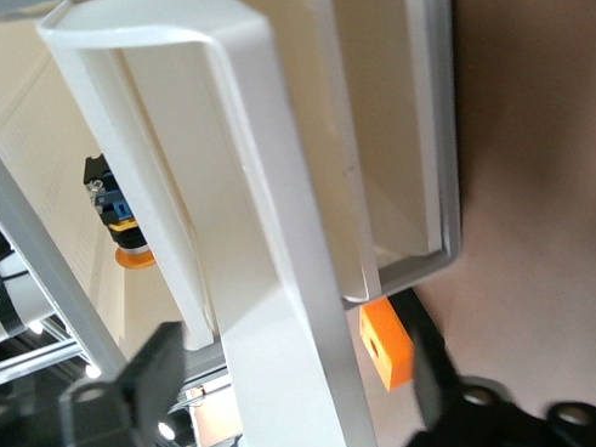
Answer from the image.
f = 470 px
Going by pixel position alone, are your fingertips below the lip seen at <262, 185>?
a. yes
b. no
a. yes
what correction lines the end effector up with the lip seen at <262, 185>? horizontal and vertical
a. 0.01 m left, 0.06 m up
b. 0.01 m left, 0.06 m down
a. 0.01 m left, 0.06 m up
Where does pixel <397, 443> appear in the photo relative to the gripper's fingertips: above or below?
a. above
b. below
b. below
